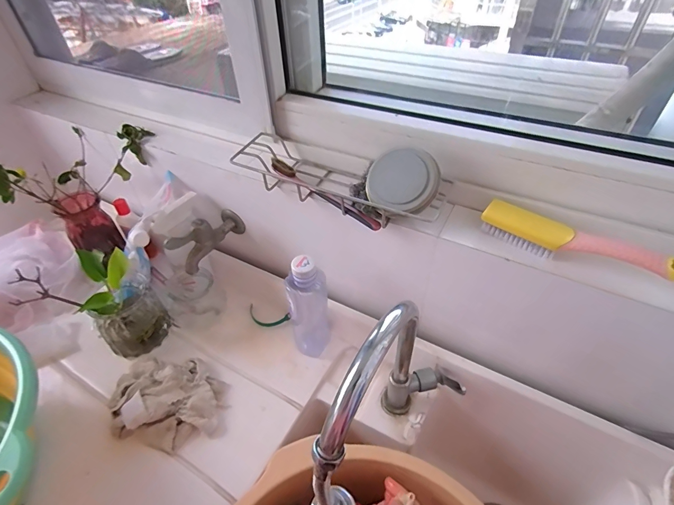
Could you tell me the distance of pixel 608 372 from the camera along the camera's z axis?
49.4 cm

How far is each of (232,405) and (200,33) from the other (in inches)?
41.31

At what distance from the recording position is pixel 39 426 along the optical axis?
522 mm

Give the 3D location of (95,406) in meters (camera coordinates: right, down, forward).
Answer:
(-0.378, 0.241, 0.575)

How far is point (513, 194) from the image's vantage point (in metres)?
0.432

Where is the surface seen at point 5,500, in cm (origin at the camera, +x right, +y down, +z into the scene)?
(-29.8, 22.3, 33.0)

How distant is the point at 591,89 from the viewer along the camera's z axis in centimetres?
60.9

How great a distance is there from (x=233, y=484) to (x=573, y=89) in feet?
2.616

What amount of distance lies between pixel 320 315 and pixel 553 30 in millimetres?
1061

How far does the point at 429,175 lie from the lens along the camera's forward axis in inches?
15.56

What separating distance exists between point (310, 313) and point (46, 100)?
78.9cm

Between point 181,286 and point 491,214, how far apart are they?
0.502 m

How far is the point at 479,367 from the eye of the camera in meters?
0.518

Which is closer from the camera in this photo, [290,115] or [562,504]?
[290,115]

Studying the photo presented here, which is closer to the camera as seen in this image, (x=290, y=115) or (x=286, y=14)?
(x=286, y=14)

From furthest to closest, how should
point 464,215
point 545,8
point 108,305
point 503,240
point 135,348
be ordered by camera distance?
1. point 545,8
2. point 135,348
3. point 108,305
4. point 464,215
5. point 503,240

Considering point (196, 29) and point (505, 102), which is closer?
point (505, 102)

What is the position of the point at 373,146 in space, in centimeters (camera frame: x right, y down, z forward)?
(4.7, -13.8, 47.6)

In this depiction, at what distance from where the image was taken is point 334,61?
695 mm

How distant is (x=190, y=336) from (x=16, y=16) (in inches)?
28.31

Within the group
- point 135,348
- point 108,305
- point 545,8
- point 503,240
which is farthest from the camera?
point 545,8

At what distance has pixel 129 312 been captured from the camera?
55.3 centimetres

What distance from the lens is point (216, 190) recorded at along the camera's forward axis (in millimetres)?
630
